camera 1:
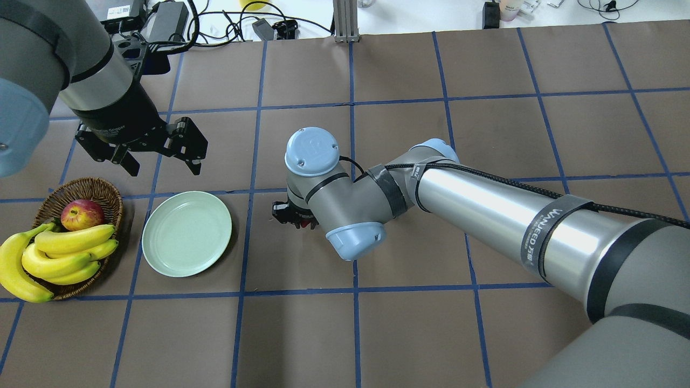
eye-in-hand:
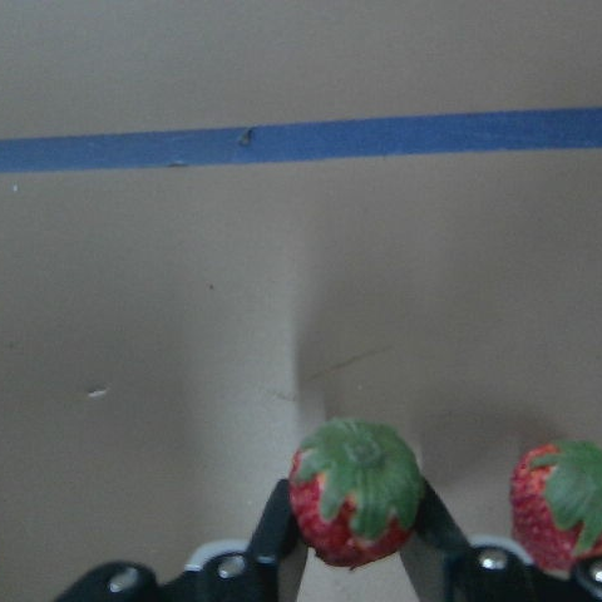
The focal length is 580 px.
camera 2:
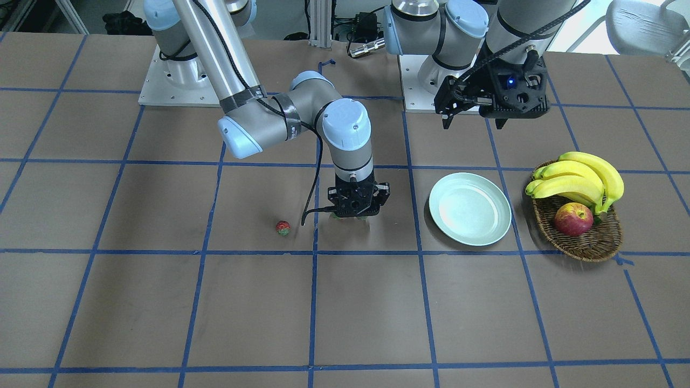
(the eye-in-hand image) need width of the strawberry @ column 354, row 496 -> 1.2 inches.
